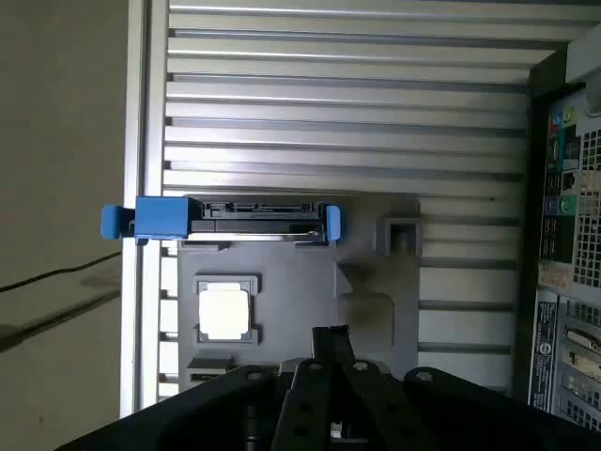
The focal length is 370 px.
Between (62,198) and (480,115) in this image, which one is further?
(62,198)

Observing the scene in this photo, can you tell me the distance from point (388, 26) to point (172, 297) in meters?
0.32

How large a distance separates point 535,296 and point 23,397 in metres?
1.47

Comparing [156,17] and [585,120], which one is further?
[156,17]

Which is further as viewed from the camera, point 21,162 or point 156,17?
point 21,162

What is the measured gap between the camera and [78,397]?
1179 millimetres

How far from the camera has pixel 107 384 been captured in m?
1.18

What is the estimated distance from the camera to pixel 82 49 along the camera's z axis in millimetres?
1160

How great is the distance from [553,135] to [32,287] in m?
1.40

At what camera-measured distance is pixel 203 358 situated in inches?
13.05

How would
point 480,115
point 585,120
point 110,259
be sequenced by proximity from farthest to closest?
1. point 110,259
2. point 480,115
3. point 585,120

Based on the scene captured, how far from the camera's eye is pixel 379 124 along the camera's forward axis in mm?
337

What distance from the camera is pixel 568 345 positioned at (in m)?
0.27

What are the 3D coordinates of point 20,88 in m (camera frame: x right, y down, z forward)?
(-0.892, -0.452, 1.172)

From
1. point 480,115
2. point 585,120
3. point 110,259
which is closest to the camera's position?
point 585,120

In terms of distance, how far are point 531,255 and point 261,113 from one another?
10.74 inches

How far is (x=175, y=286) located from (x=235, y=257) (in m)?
0.06

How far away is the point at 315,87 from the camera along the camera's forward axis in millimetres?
338

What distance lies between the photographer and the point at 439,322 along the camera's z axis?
0.34 meters

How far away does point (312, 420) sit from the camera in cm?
8.6

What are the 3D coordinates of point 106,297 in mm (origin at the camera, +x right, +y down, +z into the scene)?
(-612, 211, 1169)

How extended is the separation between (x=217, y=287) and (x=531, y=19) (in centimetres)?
37.0

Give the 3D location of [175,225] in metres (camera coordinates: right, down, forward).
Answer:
(-0.061, -0.002, 0.183)
